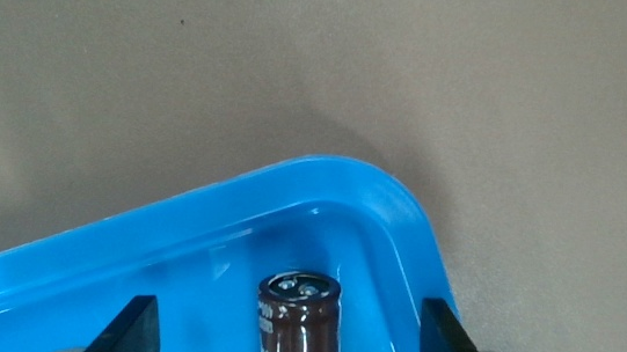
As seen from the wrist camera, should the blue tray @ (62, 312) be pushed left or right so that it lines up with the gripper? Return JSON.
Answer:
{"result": "right"}
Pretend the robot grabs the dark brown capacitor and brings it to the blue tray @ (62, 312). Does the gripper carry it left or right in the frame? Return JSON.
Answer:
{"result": "left"}
